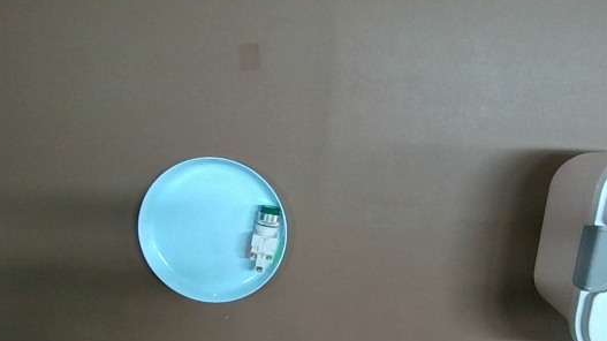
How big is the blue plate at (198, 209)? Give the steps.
True size: about 18.5 cm
Edge pixels: (138, 230), (286, 230)
Apparent size = 286 - 138 = 148 px
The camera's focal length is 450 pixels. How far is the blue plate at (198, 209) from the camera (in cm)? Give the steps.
Distance from the camera = focal length * true size / apparent size = 450 * 18.5 / 148 = 56.2 cm
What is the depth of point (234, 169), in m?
0.550
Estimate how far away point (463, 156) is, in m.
0.553
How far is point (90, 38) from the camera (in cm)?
52.0
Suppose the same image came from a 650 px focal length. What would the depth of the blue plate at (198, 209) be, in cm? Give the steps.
Distance from the camera = focal length * true size / apparent size = 650 * 18.5 / 148 = 81.2 cm
